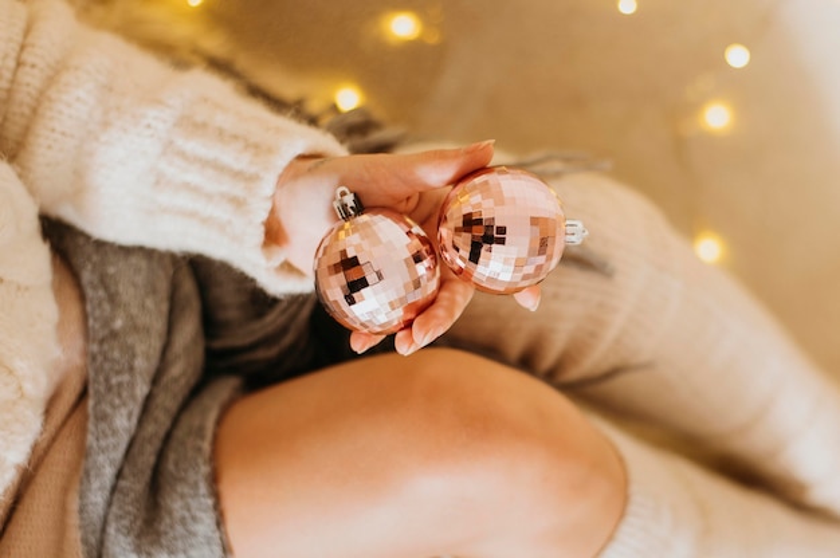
Would you mind estimating how wide the disco ball ornament at [503, 230] is?
roughly 60 mm

gripper aperture needed for the rose gold bauble at [375, 268]?
roughly 59 mm

Distance of the rose gold bauble at [375, 268] relative to the disco ball ornament at [503, 230]?
roughly 63 mm

